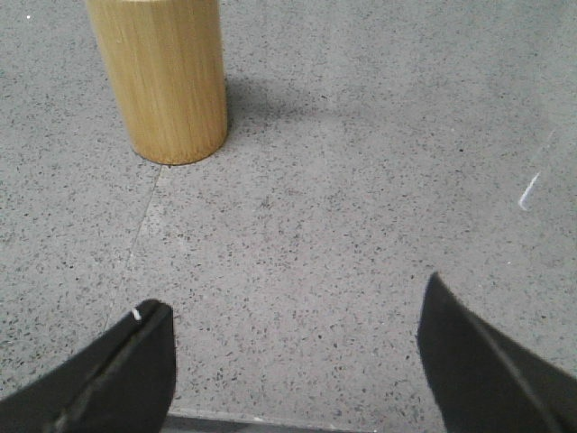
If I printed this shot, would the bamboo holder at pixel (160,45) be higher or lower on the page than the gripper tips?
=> The bamboo holder at pixel (160,45) is higher in the shot.
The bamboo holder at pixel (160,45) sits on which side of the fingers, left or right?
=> Hmm, left.
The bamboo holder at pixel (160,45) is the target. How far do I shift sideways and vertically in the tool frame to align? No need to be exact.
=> You'd move 8 cm left and 7 cm up.
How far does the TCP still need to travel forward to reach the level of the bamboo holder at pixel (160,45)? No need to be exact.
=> Approximately 18 cm.
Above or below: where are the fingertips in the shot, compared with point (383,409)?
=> In the shot, the fingertips are above point (383,409).
